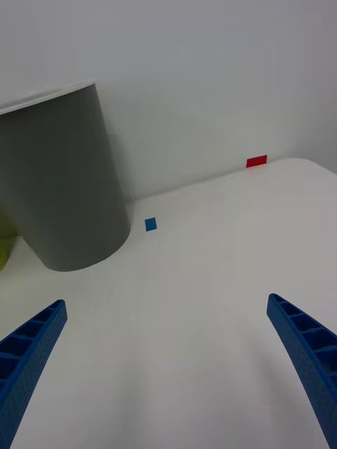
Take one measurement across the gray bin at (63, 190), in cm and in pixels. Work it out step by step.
Actual span ≈ 27.5 cm
Edge pixels: (34, 94), (79, 269)
Span in pixels = √((79 − 34)² + (269 − 94)²) = 181 px
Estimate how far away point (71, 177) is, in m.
0.337
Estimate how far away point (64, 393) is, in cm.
25.7
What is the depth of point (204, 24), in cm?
42.1
